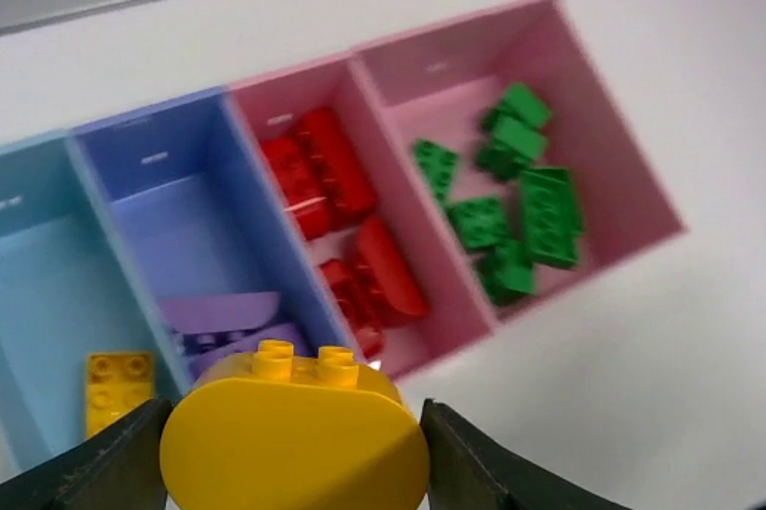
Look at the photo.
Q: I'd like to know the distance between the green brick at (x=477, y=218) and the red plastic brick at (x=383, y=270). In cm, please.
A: 8.2
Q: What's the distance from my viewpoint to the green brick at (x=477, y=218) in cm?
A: 36.1
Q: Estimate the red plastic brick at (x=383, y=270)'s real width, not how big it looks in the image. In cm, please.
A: 2.8
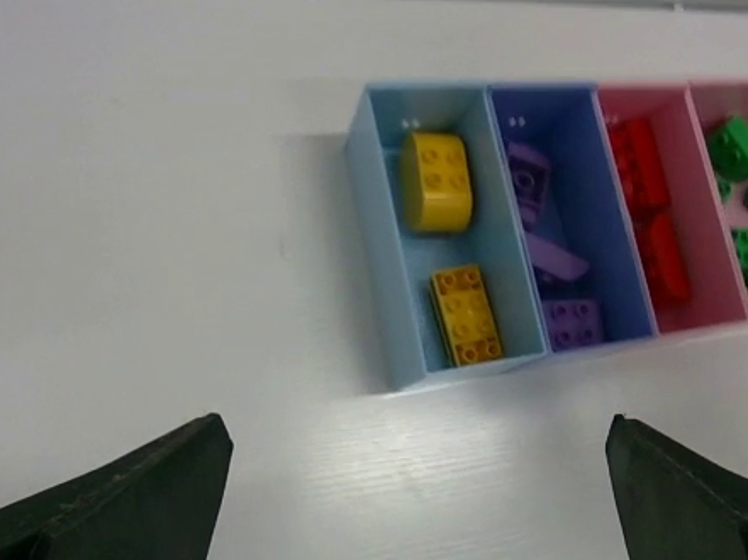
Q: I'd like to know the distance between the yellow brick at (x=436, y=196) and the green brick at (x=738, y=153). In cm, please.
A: 25.8
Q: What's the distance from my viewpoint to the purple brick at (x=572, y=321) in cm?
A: 41.5
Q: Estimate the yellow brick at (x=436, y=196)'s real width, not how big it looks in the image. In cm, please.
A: 4.2
